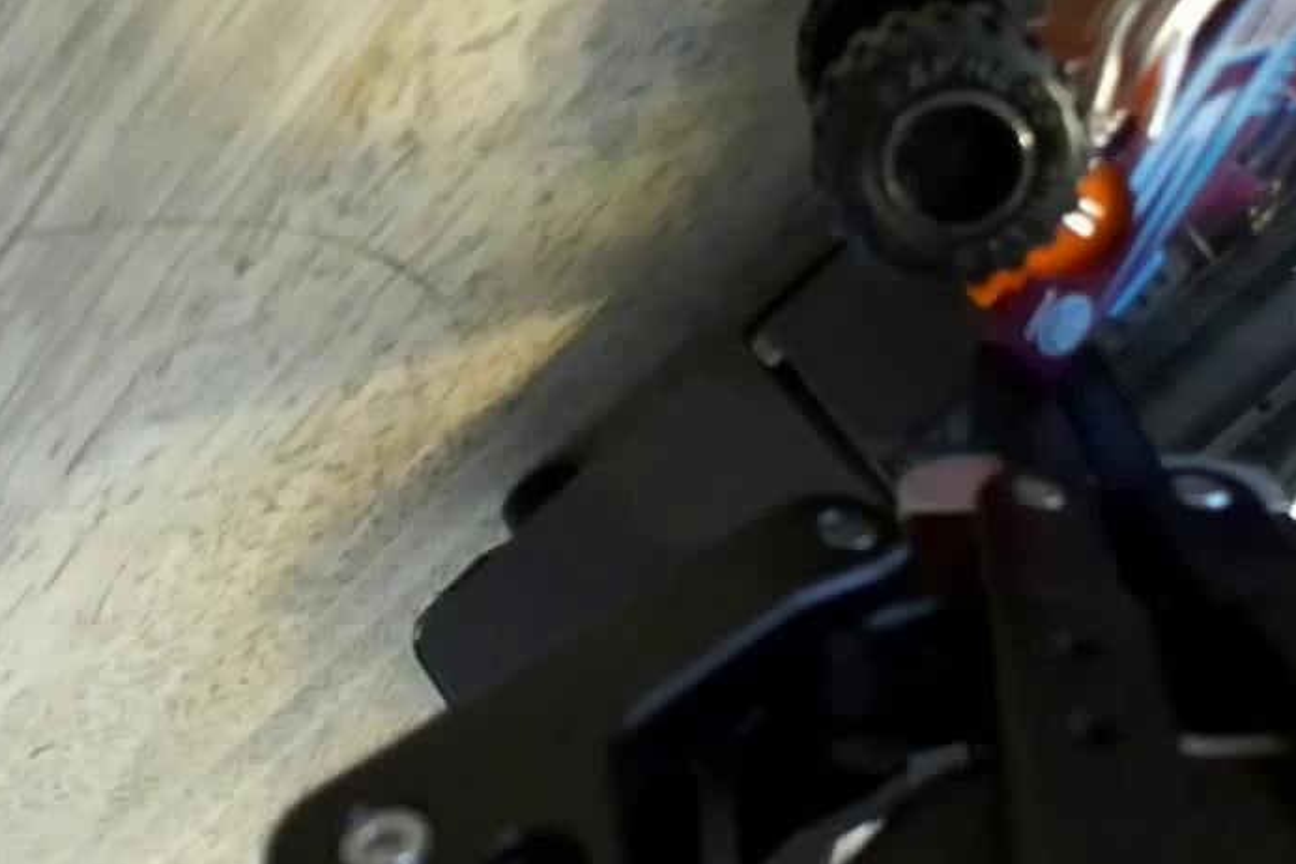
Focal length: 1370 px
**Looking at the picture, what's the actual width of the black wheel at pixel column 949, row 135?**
I'd say 2.9 cm.

